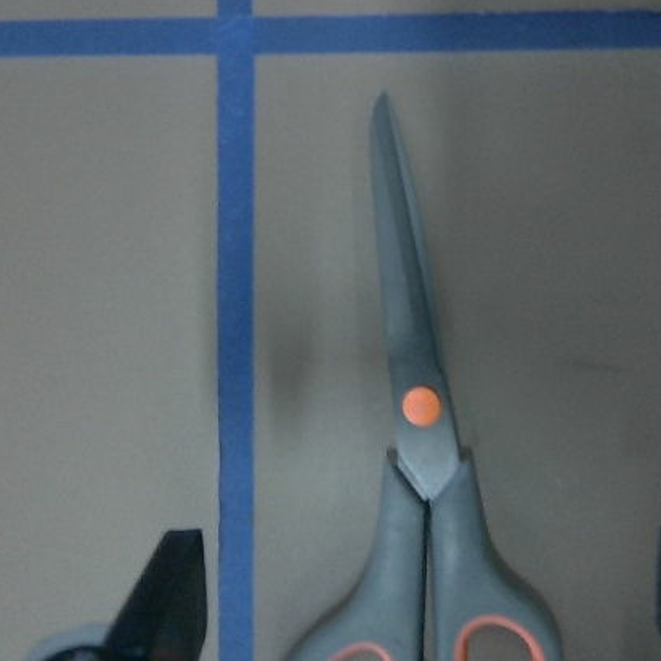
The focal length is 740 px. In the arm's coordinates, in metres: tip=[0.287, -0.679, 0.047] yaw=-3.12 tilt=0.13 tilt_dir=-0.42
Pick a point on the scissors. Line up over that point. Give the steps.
Scissors: pixel (416, 422)
Where the gripper would land: (431, 491)
Error right in the image ≈ -0.004 m
Error up in the image ≈ 0.018 m
Image right, in the arm's axes = (cos(yaw), sin(yaw)) = (cos(-3.12), sin(-3.12)) = (-1.000, -0.022)
Image up, in the arm's axes = (-sin(yaw), cos(yaw)) = (0.022, -1.000)
Move = error right · image right + error up · image up = -0.004 · (-1.000, -0.022) + 0.018 · (0.022, -1.000) = (0.004, -0.018) m
Target = tip + move = (0.287, -0.679) + (0.004, -0.018) = (0.291, -0.697) m
Distance to move = √(0.004² + (-0.018)²) = 0.018 m
Lined up before the move (within 0.02 m)? 0.018 < 0.02, so yes
